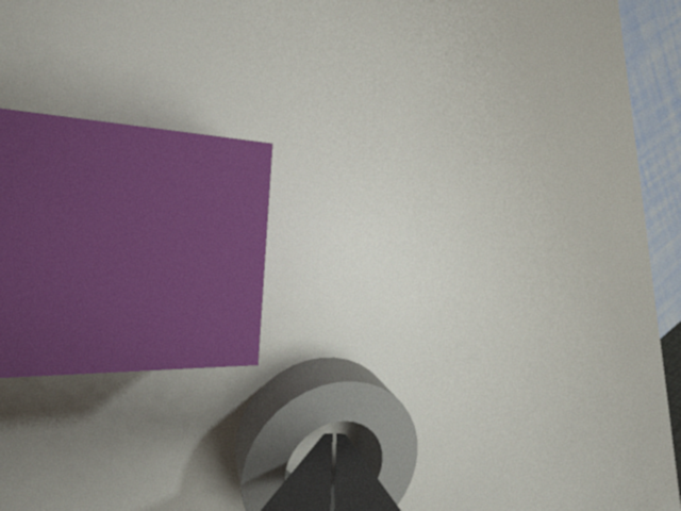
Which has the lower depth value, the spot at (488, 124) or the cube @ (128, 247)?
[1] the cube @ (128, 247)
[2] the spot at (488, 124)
[1] the cube @ (128, 247)
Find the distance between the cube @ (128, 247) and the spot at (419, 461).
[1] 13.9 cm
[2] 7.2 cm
[1] 13.9 cm
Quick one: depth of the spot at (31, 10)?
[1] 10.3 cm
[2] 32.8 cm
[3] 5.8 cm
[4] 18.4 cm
[1] 10.3 cm
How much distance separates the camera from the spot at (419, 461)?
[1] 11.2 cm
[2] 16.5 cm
[2] 16.5 cm
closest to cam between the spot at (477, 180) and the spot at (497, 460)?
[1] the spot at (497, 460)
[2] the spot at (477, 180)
[2] the spot at (477, 180)
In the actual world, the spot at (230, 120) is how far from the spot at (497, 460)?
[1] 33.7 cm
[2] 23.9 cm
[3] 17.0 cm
[3] 17.0 cm
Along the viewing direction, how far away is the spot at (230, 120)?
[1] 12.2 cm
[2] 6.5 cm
[1] 12.2 cm
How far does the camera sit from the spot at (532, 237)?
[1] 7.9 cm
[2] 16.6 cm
[2] 16.6 cm
